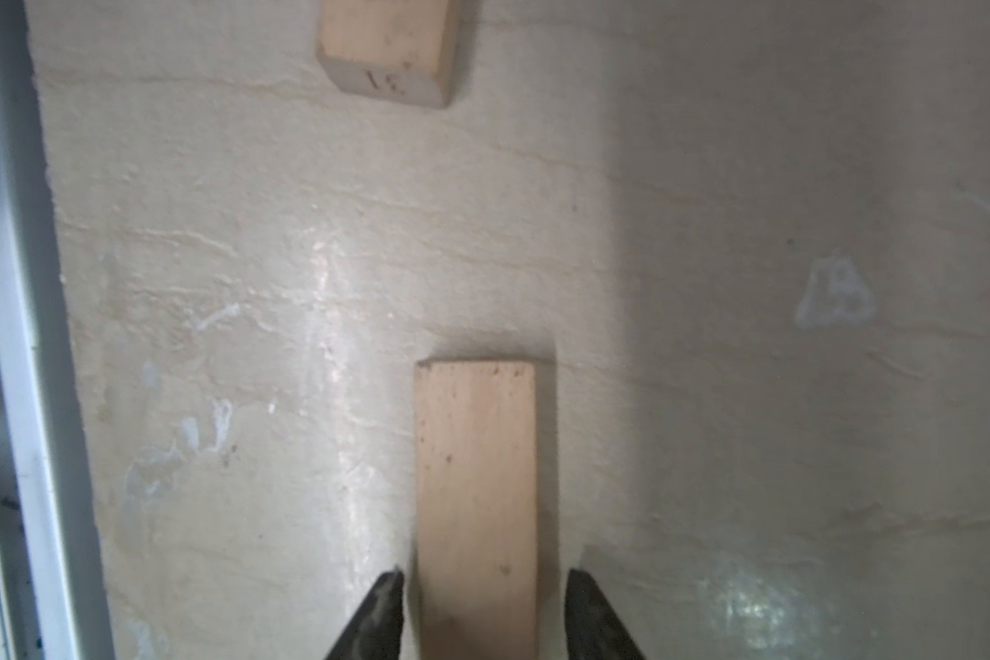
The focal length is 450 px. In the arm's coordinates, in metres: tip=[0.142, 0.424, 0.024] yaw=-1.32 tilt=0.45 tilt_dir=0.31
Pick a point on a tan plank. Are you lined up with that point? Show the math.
Tan plank: pixel (476, 399)
Spot straight below the gripper: (479, 605)
Gap right in the picture ≈ -0.001 m
Gap up in the picture ≈ 0.041 m
Picture right, in the arm's axes = (cos(yaw), sin(yaw)) = (cos(-1.32), sin(-1.32)) = (0.248, -0.969)
Picture up, in the arm's axes = (-sin(yaw), cos(yaw)) = (0.969, 0.248)
Move = gap right · picture right + gap up · picture up = -0.001 · (0.248, -0.969) + 0.041 · (0.969, 0.248) = (0.039, 0.011) m
Goal = tip + move = (0.142, 0.424) + (0.039, 0.011) = (0.181, 0.435) m
Distance to move = √(0.039² + 0.011²) = 0.041 m
Lined up (within 0.02 m)? 0.041 ≥ 0.02, so no
